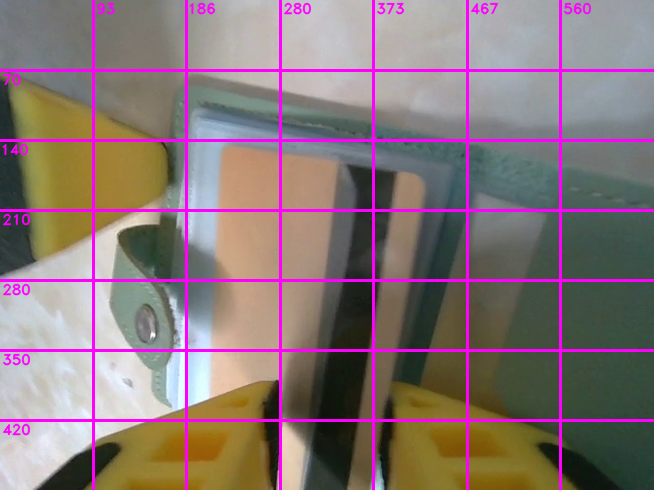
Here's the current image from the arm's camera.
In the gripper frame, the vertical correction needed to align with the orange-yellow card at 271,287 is 2.2 centimetres up.
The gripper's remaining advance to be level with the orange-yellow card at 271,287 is 1.5 centimetres.
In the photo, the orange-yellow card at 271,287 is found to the left of the gripper.
